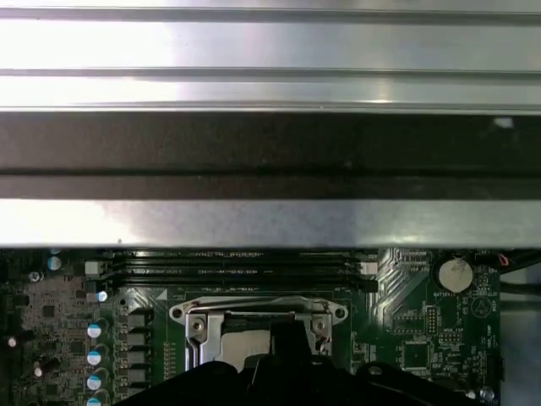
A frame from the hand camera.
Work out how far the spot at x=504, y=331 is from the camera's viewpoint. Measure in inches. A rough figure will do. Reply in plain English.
Its depth is about 8in.

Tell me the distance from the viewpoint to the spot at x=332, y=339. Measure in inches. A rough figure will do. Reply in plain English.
The depth is 8in.

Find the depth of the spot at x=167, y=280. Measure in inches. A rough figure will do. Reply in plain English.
I'd estimate 8in.

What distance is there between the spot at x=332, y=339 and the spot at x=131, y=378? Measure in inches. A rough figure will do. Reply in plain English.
Estimated: 5in.

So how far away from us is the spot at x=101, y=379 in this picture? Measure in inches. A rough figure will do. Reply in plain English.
About 7in.

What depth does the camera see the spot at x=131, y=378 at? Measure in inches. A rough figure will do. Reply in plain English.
The camera is 7in from the spot at x=131, y=378.

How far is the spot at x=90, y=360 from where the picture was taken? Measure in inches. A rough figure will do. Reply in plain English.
7in.

